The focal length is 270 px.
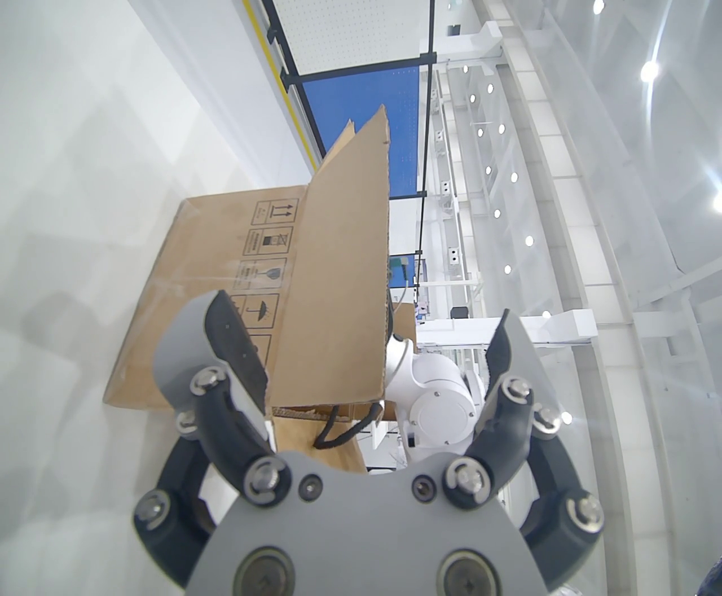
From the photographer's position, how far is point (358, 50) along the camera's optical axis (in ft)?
5.871

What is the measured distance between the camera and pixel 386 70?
190.7 centimetres

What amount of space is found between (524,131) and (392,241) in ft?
13.077

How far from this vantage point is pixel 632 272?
12.017 feet

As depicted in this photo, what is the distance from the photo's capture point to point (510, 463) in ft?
0.216

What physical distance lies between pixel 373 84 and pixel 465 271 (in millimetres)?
5108

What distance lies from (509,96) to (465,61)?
1325mm

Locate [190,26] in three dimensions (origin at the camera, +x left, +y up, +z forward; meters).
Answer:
(0.771, 1.178, 1.062)

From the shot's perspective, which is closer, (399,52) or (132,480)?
(132,480)

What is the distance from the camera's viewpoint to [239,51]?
1426 millimetres

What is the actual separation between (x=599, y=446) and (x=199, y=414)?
233.61 inches

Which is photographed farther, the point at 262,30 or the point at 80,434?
the point at 262,30

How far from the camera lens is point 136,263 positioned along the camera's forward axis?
258 mm

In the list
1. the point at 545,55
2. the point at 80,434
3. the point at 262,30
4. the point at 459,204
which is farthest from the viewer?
the point at 459,204

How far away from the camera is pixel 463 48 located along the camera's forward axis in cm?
555.9

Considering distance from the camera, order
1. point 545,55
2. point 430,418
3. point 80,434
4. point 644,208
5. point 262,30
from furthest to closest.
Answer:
point 545,55 > point 644,208 > point 262,30 > point 430,418 > point 80,434

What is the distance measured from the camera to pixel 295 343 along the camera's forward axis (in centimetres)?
19.5

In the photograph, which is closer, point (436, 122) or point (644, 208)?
point (644, 208)

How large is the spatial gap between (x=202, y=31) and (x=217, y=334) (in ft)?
5.802

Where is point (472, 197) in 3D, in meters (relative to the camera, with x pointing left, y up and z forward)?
(-2.636, 2.538, 6.742)

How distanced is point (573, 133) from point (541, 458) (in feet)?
20.363

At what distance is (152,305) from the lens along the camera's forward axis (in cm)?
25.3

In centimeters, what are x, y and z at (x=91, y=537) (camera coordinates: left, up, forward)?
(22.6, -19.5, 19.2)
